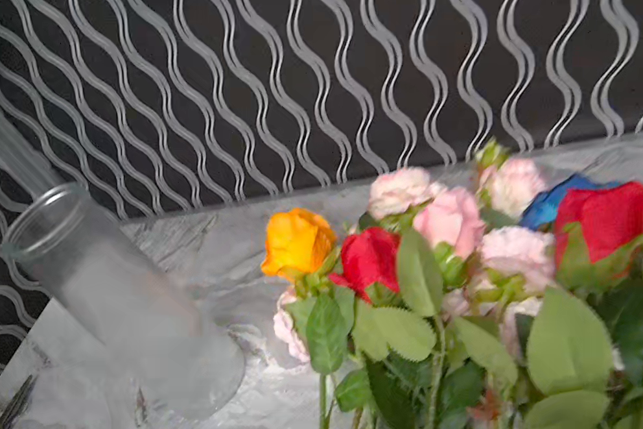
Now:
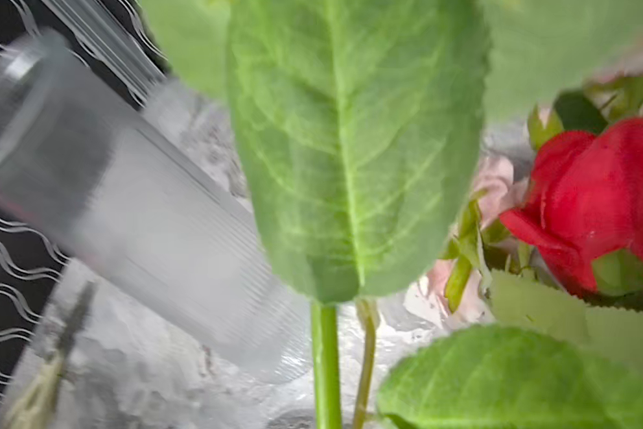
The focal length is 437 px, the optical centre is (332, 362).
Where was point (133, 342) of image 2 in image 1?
[73, 414]
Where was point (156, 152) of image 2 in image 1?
[128, 248]
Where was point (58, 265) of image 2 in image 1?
out of view
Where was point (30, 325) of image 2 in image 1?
out of view
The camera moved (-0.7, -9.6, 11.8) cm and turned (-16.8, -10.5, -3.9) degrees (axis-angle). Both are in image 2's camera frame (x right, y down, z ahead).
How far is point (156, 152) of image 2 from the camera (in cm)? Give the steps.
Same point in image 1: (128, 248)
Lens distortion: small, but non-square pixels can throw off triangulation
Estimated depth ≈ 19.4 cm
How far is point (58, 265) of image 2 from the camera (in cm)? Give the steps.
Same point in image 1: out of view, so can't triangulate
Estimated depth ≈ 58.8 cm
